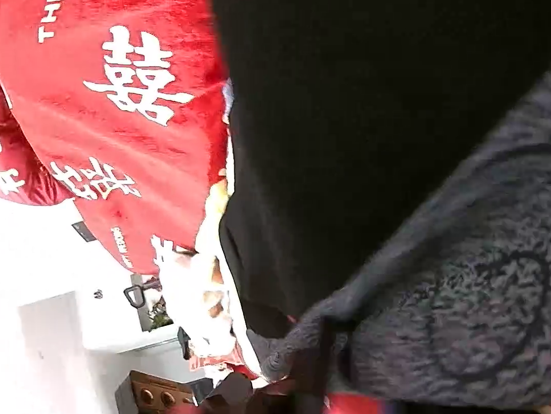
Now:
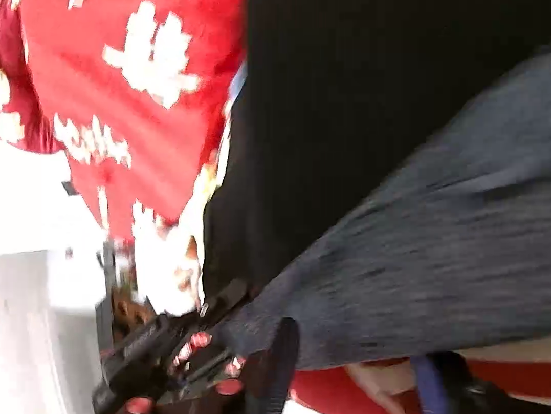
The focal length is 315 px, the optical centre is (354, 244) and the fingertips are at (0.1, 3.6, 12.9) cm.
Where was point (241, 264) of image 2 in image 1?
[272, 287]
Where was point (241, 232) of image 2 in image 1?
[259, 244]
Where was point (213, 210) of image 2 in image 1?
[230, 228]
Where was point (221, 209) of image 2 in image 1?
[239, 225]
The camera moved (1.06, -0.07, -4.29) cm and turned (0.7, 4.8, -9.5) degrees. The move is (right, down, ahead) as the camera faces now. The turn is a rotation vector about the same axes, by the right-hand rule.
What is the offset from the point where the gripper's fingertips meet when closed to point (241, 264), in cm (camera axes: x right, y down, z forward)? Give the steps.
Same point in image 1: (272, 287)
Lens distortion: too large to triangulate
Estimated depth: about 24.9 cm
Right of the camera: about -9.3 cm
Down from the camera: about 1.7 cm
From the fingertips = (right, down, depth) - fingertips = (-9.3, 1.7, 24.9) - (0.1, 3.6, 12.9) = (-9.4, -1.9, 12.0) cm
Between the fingers? no
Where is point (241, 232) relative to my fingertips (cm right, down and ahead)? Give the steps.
Same point in image 1: (259, 244)
Lens distortion: too large to triangulate
Estimated depth: about 25.1 cm
Right of the camera: about -9.4 cm
Down from the camera: about -1.0 cm
From the fingertips = (right, down, depth) - fingertips = (-9.4, -1.0, 25.1) - (0.1, 3.6, 12.9) = (-9.5, -4.6, 12.2) cm
Between the fingers? no
